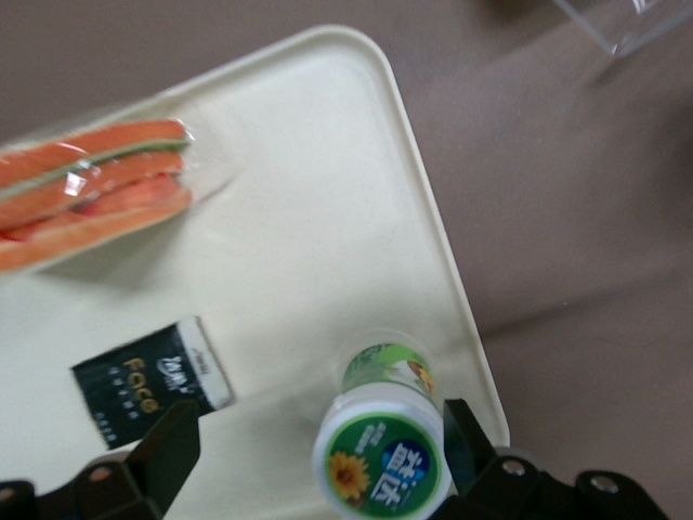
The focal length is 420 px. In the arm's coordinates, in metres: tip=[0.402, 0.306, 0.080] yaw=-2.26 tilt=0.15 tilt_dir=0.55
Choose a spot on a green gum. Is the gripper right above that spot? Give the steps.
Green gum: at (382, 456)
Spot straight below the gripper: (356, 339)
Error right in the image ≈ 0.022 m
Error up in the image ≈ -0.020 m
Image right, in the arm's axes = (cos(yaw), sin(yaw)) = (cos(-2.26), sin(-2.26)) = (-0.636, -0.772)
Image up, in the arm's axes = (-sin(yaw), cos(yaw)) = (0.772, -0.636)
Move = error right · image right + error up · image up = 0.022 · (-0.636, -0.772) + (-0.020) · (0.772, -0.636) = (-0.029, -0.004) m
Goal = tip + move = (0.402, 0.306) + (-0.029, -0.004) = (0.373, 0.302) m
Length of the move = √((-0.029)² + (-0.004)²) = 0.029 m
Lined up (within 0.02 m)? 0.029 ≥ 0.02, so no
